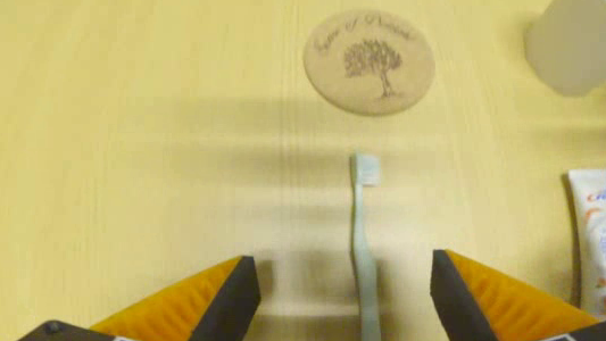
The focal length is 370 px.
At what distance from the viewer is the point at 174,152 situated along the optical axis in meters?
0.242

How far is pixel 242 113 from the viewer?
0.823 feet

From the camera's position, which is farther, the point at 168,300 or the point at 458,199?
the point at 458,199

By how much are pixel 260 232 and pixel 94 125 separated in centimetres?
15.7

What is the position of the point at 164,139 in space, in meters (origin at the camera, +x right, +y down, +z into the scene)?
(-0.099, -0.022, 0.245)

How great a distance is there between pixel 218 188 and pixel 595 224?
266 mm

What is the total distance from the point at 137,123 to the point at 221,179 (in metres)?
0.083

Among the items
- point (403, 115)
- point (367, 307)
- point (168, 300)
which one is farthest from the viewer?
point (403, 115)

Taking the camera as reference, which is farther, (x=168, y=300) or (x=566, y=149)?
(x=566, y=149)

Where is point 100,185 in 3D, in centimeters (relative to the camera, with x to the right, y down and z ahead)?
(-14.6, 1.8, 23.5)

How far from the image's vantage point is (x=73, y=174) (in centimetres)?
23.8

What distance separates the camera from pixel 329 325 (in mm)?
206

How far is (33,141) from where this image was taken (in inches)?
9.71

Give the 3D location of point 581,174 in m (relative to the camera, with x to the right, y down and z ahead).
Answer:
(0.205, 0.013, 0.214)

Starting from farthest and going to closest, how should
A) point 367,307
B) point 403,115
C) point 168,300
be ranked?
1. point 403,115
2. point 367,307
3. point 168,300

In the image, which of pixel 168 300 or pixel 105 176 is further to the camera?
pixel 105 176

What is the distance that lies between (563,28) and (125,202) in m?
0.350

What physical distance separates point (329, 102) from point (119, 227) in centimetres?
17.9

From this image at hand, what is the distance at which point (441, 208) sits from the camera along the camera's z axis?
230mm

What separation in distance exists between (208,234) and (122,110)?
125 mm

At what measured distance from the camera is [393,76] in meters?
0.254

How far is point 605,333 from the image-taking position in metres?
0.065

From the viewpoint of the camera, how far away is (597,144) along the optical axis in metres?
0.235
